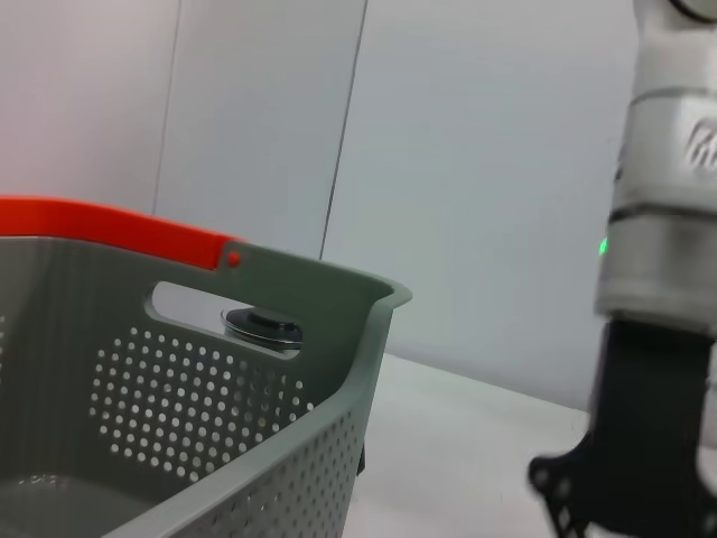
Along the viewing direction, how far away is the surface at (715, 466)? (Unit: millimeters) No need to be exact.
731mm
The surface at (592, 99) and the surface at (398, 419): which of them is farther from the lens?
The surface at (592, 99)
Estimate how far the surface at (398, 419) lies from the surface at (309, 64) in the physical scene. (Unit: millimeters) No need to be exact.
464mm
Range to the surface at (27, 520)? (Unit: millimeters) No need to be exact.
413mm
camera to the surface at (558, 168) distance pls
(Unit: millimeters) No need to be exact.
834mm
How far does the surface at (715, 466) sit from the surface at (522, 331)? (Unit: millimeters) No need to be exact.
255mm
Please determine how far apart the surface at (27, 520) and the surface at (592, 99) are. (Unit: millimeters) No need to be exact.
718mm
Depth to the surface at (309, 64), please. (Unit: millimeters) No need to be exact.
873mm
